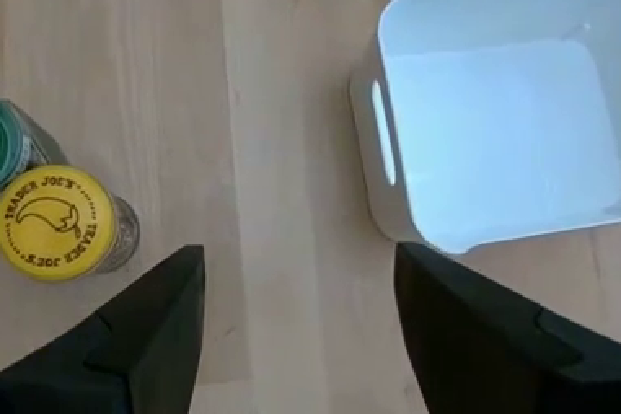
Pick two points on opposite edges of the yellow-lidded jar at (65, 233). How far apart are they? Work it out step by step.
Real size ≈ 4.8 cm
Endpoints: (56, 165), (72, 278)
Apparent size = sqrt((72 - 56)^2 + (278 - 165)^2) = 114 px
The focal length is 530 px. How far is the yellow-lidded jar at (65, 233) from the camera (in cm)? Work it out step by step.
Distance = focal length * real size / apparent size = 530 * 4.8 / 114 = 22.3 cm
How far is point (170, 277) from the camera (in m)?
0.09
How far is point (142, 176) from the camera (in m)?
0.33
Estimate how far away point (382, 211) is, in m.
0.32
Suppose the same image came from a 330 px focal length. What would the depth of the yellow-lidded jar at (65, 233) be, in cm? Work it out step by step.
Distance = focal length * real size / apparent size = 330 * 4.8 / 114 = 13.9 cm
